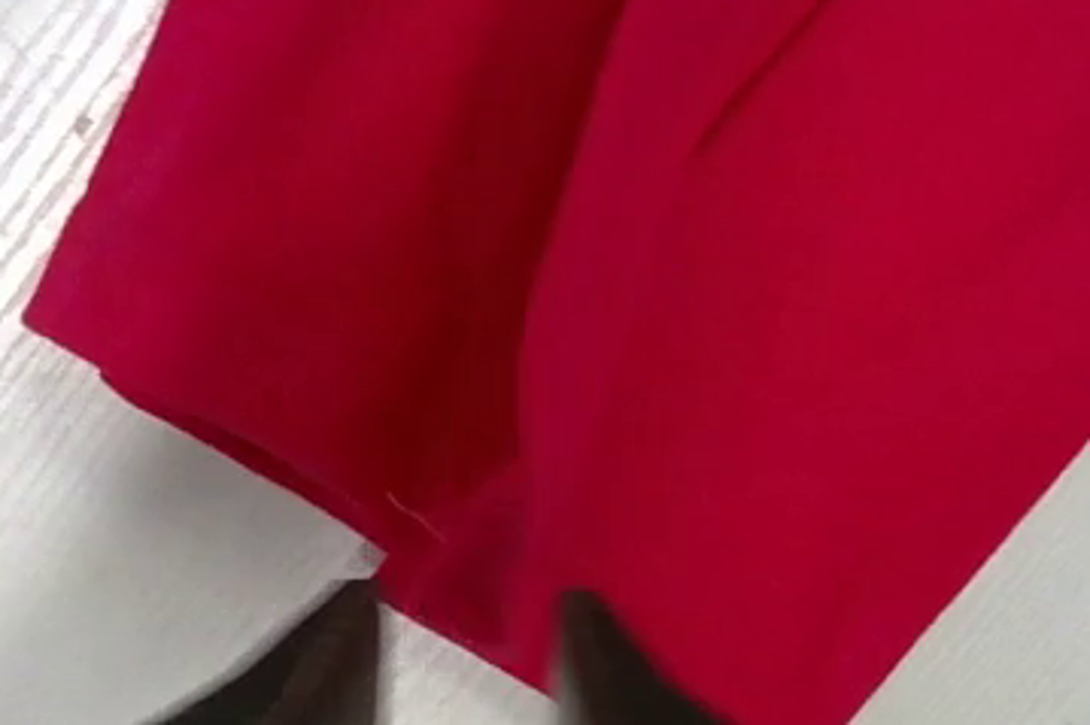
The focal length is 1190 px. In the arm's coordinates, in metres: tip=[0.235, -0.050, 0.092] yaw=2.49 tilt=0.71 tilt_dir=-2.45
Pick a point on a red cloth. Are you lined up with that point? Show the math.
Red cloth: pixel (678, 156)
Going straight down, the gripper lands at: (409, 494)
Error right in the picture: about 0.048 m
Error up in the picture: about 0.061 m
Picture right, in the arm's axes = (cos(yaw), sin(yaw)) = (cos(2.49), sin(2.49)) = (-0.795, 0.606)
Picture up, in the arm's axes = (-sin(yaw), cos(yaw)) = (-0.606, -0.795)
Move = error right * picture right + error up * picture up = 0.048 * (-0.795, 0.606) + 0.061 * (-0.606, -0.795) = (-0.075, -0.019) m
Target = tip + move = (0.235, -0.050) + (-0.075, -0.019) = (0.160, -0.069) m
Distance to move = sqrt((-0.075)^2 + (-0.019)^2) = 0.077 m
Lined up (within 0.02 m)? 0.077 >= 0.02, so no
